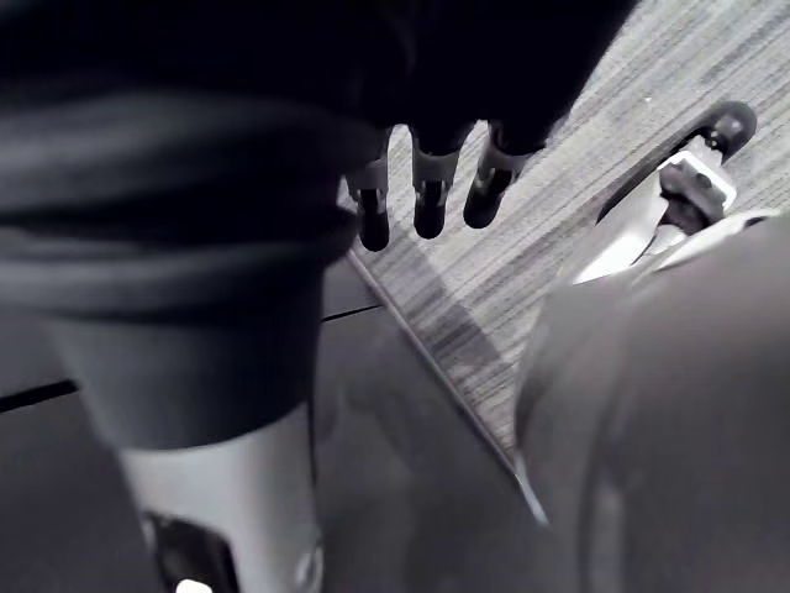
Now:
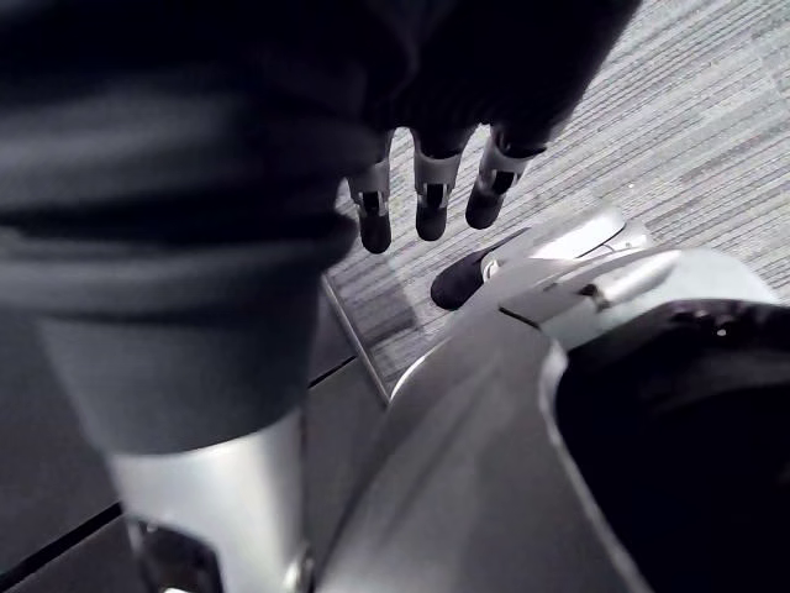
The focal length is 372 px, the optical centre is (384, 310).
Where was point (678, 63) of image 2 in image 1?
out of view
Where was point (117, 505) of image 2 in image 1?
hidden
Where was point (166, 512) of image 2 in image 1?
moved
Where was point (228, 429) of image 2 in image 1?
on the gripper
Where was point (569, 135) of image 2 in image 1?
hidden
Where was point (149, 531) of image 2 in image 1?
on the gripper
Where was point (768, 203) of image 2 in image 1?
out of view
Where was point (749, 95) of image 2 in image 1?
out of view
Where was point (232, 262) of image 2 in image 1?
on the gripper
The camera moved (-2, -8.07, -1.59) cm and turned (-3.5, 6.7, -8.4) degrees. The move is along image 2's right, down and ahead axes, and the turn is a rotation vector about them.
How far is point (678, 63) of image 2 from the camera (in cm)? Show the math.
Same point in image 1: out of view, so can't triangulate
Depth ≈ 48.0 cm
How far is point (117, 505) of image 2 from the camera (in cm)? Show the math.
Same point in image 1: hidden, so can't triangulate
Depth ≈ 16.2 cm
